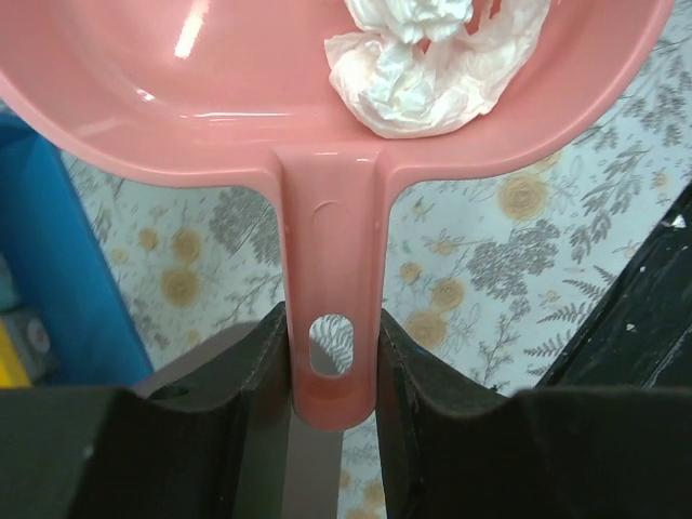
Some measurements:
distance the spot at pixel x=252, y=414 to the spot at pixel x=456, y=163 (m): 0.067
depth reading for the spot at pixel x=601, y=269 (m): 0.365
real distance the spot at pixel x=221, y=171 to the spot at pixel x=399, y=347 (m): 0.057
